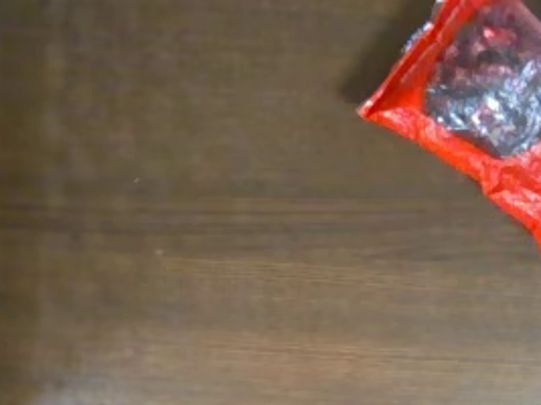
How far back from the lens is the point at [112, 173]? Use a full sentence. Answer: The z-distance from the camera to the point at [112, 173] is 41.6 cm.
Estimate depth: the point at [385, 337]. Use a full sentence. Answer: Along the camera's viewing axis, the point at [385, 337] is 39.9 cm out.
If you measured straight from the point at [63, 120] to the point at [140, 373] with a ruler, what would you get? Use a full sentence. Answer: The actual distance between the point at [63, 120] and the point at [140, 373] is close to 16.3 cm.
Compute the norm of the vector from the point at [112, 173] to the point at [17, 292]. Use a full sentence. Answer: The distance from the point at [112, 173] to the point at [17, 292] is 9.6 cm.
